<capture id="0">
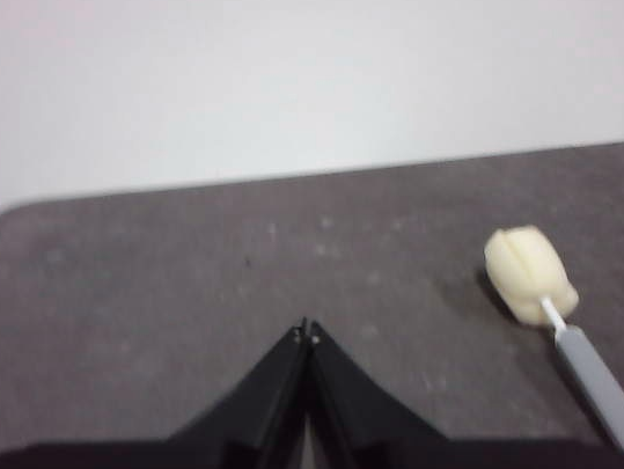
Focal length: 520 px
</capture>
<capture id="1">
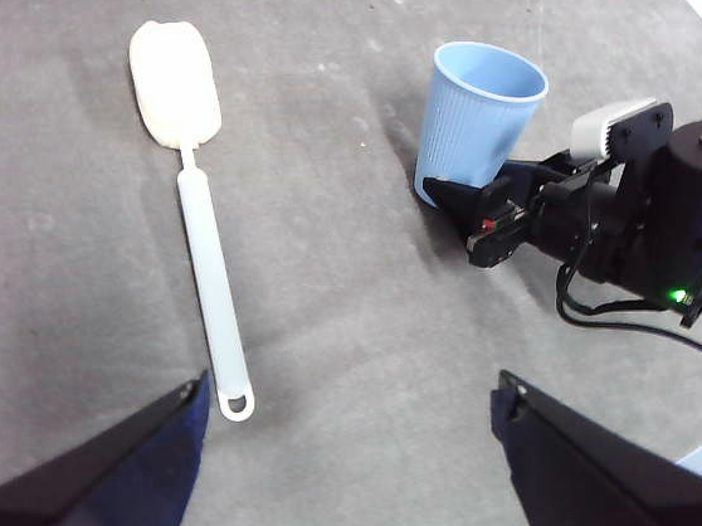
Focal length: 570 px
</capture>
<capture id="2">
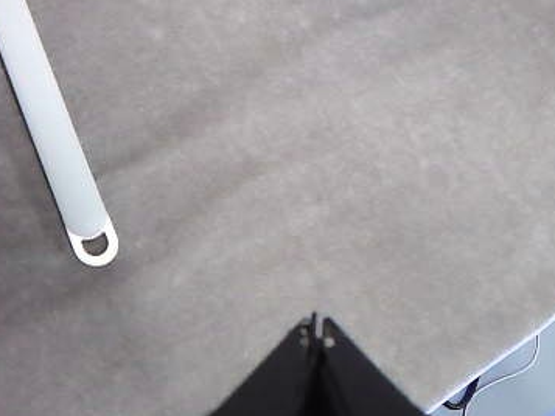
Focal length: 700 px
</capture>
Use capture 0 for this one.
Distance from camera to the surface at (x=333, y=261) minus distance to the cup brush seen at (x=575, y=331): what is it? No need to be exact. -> Relative to the cup brush seen at (x=575, y=331), the surface at (x=333, y=261) is further back by 17cm.
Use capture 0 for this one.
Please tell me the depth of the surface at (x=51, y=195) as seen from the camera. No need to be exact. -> In camera coordinates, the surface at (x=51, y=195) has a depth of 74cm.
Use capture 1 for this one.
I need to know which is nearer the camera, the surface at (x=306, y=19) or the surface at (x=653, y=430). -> Of the surface at (x=306, y=19) and the surface at (x=653, y=430), the shallower in depth is the surface at (x=653, y=430).
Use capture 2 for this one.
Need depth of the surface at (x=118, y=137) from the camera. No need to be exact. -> By my estimate, the surface at (x=118, y=137) is 35cm from the camera.
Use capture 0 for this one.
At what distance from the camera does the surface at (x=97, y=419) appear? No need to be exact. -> The estimated depth of the surface at (x=97, y=419) from the camera is 34cm.
